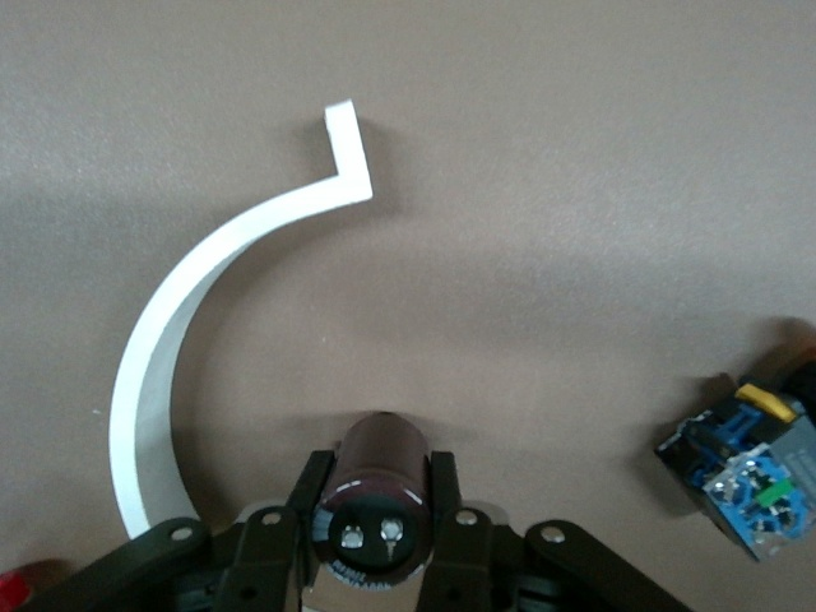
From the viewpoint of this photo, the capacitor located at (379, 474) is 0.124 meters away.
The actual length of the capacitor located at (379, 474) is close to 0.049 meters.
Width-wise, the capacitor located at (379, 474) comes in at 0.028 meters.
